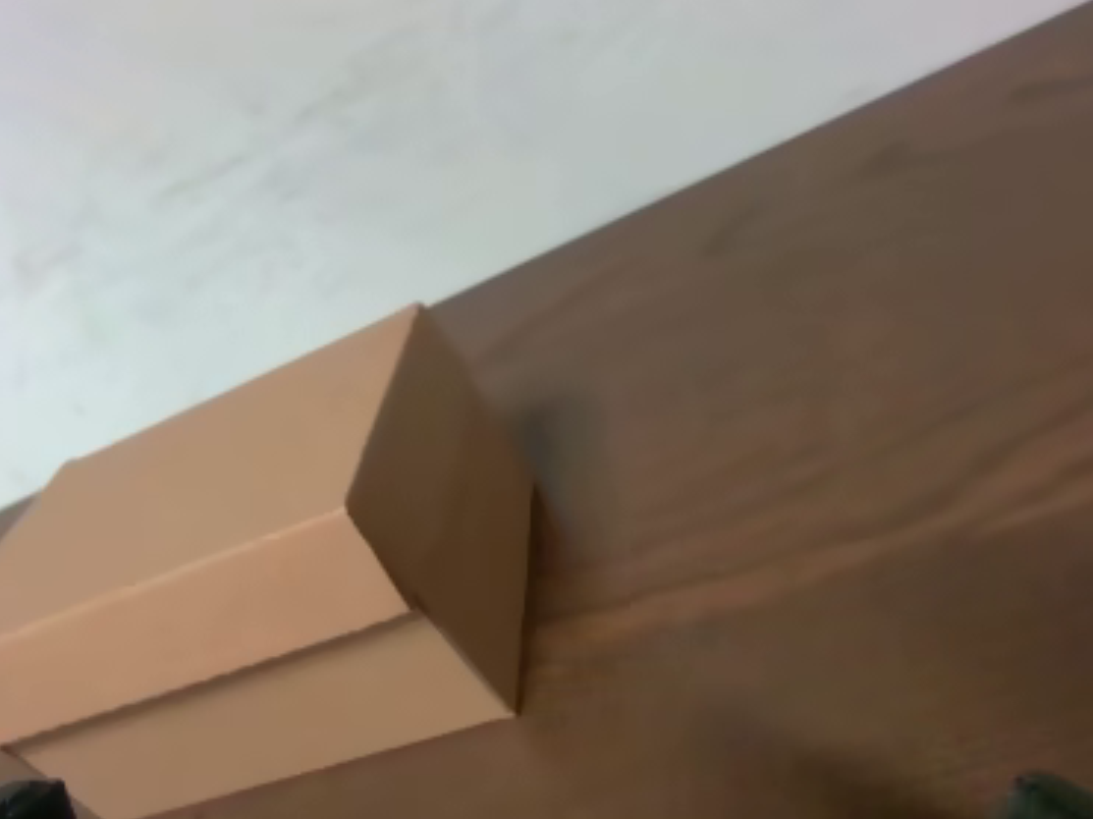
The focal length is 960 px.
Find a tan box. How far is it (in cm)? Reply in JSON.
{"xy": [231, 623], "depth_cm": 29.5}
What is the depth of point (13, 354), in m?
0.683
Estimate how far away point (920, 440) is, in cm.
33.0
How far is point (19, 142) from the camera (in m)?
0.584
